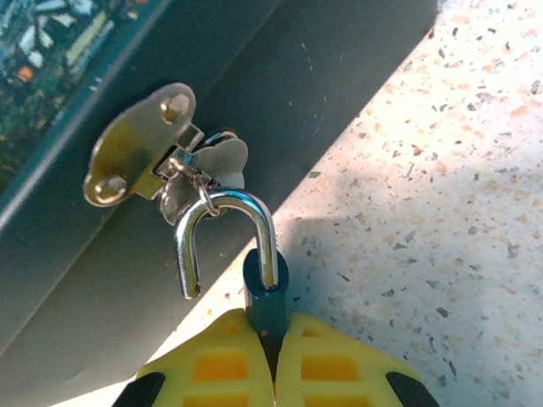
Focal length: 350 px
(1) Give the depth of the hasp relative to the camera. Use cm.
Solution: 5.9cm.
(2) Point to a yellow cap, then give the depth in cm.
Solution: No yellow cap in this image.
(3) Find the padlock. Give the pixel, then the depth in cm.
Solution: (264, 290), 7.8cm
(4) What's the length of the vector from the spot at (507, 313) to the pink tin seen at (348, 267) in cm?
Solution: Not visible.
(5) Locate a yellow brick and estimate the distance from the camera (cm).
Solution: Not in this picture.
